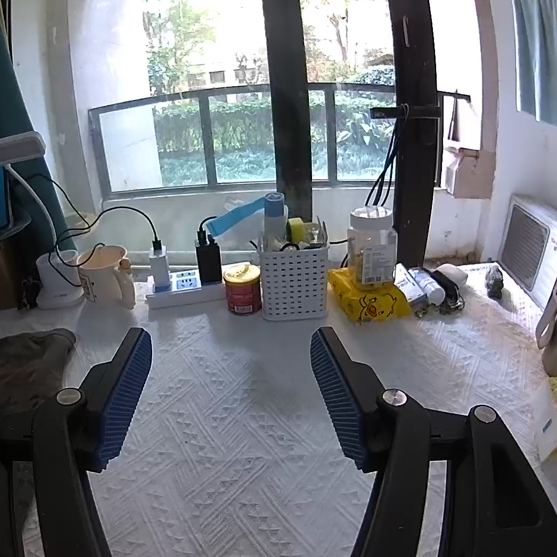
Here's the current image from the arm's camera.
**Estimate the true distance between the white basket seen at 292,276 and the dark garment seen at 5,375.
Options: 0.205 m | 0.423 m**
0.423 m

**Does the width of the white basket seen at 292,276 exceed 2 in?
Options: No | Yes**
Yes

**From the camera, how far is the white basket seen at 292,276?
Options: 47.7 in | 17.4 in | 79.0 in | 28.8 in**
17.4 in

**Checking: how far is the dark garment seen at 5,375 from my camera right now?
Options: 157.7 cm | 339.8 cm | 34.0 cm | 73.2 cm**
34.0 cm

